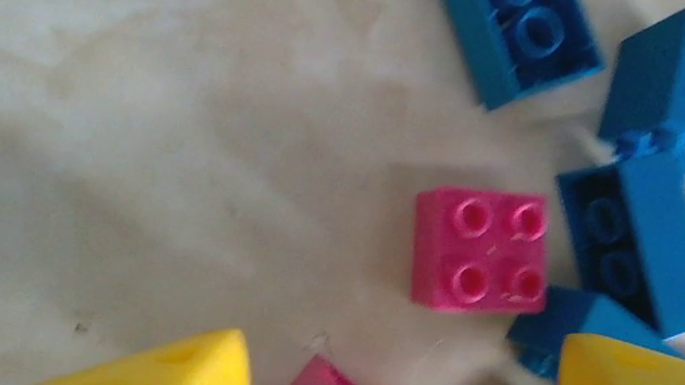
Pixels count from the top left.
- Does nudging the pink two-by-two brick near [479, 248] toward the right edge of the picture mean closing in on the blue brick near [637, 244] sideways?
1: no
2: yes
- 2: yes
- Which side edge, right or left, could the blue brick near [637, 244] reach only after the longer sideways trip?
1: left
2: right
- 1: left
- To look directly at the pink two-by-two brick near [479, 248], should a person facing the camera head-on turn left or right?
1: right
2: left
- 2: left
